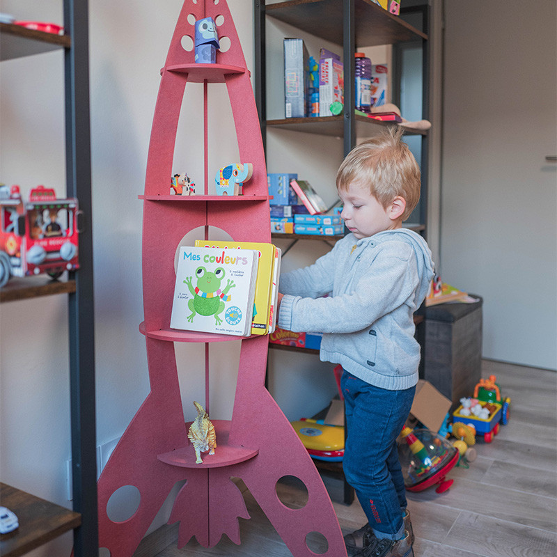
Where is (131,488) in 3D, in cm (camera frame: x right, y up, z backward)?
(-38, -54, -159)

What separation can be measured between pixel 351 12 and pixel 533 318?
2210mm

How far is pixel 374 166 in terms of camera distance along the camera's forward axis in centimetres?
142

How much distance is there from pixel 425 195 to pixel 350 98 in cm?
72

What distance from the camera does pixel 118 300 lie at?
1515 mm

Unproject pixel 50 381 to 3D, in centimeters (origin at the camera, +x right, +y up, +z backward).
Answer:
(-50, -23, -134)

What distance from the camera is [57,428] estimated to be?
4.50 ft

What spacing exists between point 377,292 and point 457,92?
8.24 feet

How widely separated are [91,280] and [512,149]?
2869mm

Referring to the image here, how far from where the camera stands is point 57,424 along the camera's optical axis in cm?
137

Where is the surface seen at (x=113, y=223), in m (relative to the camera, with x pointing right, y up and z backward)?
(-0.40, 0.13, -1.48)

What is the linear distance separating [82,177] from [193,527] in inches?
37.5

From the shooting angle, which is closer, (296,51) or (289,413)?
(296,51)

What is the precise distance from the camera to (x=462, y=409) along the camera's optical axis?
2.47 metres

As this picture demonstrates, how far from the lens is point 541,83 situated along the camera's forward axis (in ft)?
10.5

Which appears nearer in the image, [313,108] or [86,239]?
[86,239]

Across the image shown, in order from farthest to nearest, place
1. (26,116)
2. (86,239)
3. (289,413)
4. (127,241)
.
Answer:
(289,413)
(127,241)
(26,116)
(86,239)

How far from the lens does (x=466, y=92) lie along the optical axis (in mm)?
3447

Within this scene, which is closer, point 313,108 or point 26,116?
point 26,116

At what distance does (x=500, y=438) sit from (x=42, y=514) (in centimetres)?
189

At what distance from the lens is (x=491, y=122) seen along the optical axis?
3.38 metres

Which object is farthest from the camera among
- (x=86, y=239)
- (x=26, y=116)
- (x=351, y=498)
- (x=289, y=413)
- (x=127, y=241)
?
(x=289, y=413)

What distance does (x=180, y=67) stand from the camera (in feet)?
4.40
